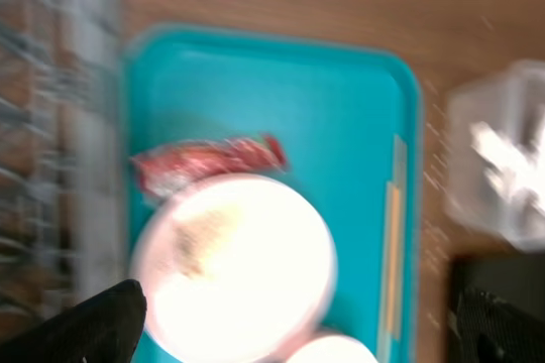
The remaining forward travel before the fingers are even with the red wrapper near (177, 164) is 7.4 inches.
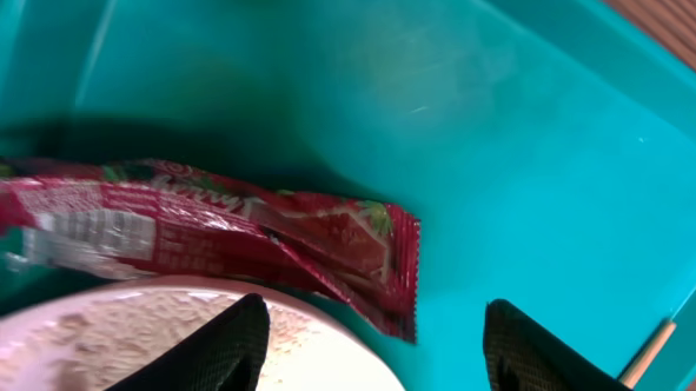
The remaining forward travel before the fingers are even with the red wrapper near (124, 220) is 1.3 inches.
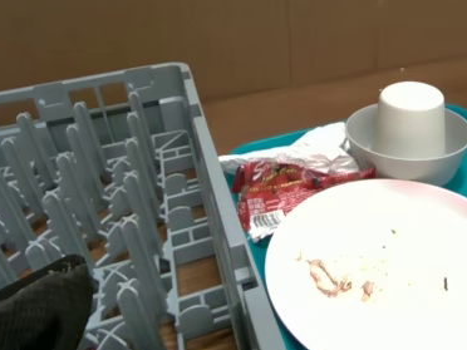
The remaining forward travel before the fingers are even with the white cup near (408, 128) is 10.1 inches.
